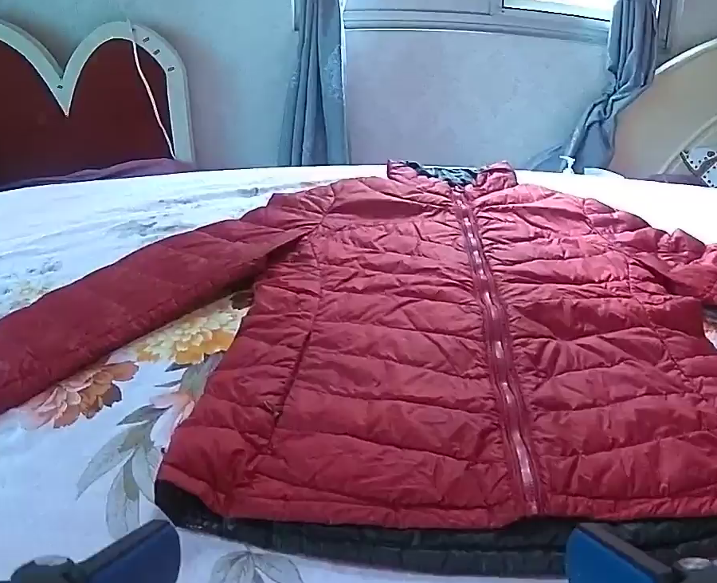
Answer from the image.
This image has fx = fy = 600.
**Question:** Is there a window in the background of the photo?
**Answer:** Yes, part of a window can be seen at the top.

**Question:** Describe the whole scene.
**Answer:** A red quilted jacket with a front zipper is spread out on a white sheet printed with flowers and leaves. Behind it are greyish-blue curtains, a pale wall with a window, and parts of headboards on both sides. Two blue gripper tips show at the bottom edge.

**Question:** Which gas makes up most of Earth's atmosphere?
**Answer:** Nitrogen

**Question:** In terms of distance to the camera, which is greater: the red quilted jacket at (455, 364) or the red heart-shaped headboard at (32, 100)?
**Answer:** Probably the red heart-shaped headboard.

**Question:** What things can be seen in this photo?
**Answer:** A red quilted jacket, a floral sheet, curtains, a window, headboards and two blue gripper tips are in view.

